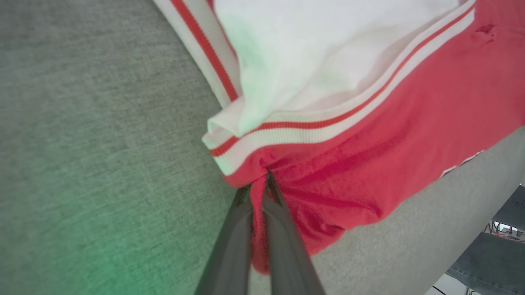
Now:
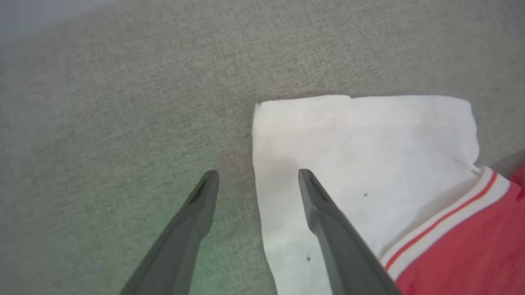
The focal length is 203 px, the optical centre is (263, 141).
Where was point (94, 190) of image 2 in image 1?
out of view
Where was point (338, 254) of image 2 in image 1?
on the gripper
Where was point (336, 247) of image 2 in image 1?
on the gripper
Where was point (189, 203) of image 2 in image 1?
on the gripper
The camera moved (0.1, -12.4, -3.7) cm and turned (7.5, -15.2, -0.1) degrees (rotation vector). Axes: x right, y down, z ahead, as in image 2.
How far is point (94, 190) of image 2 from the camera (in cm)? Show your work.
In image 1: out of view, so can't triangulate
Estimated depth ≈ 13.5 cm
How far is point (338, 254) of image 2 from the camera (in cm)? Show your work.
In image 1: it moves with the camera, so can't triangulate
Estimated depth ≈ 6.3 cm
